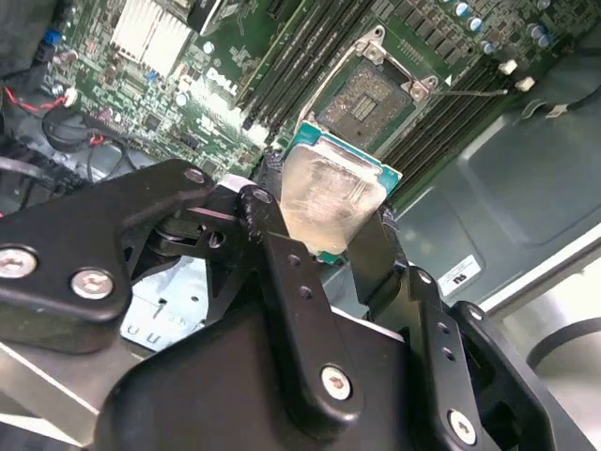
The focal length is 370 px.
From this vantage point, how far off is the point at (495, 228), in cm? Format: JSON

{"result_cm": 24.4}

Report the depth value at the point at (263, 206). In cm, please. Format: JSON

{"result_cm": 10.9}

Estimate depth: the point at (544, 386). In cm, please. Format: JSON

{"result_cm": 9.3}

